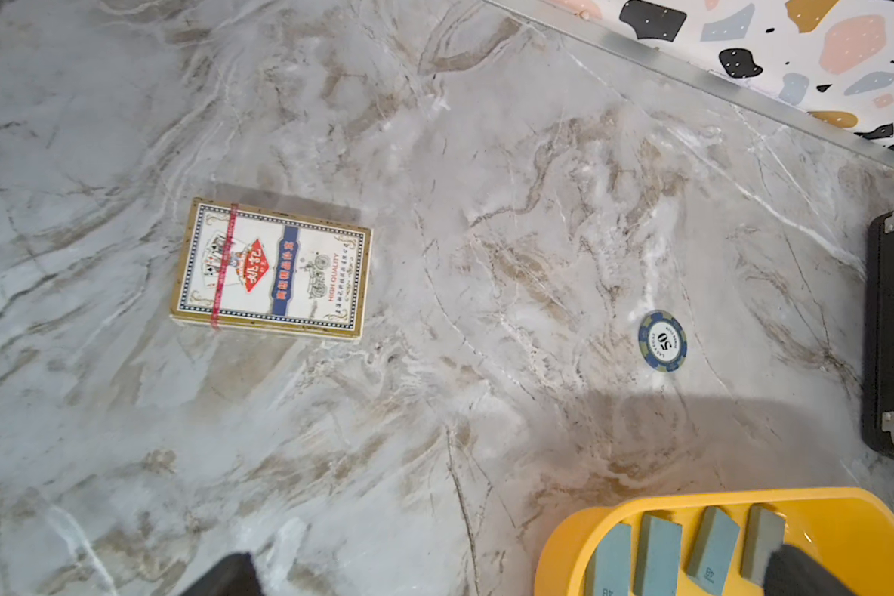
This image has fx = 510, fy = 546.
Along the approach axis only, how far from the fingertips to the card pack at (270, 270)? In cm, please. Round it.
17 centimeters
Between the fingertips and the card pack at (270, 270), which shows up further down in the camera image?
The fingertips
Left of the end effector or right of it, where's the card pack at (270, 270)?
Left
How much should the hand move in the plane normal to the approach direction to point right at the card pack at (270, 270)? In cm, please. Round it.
12 centimeters to the left, 2 centimeters down
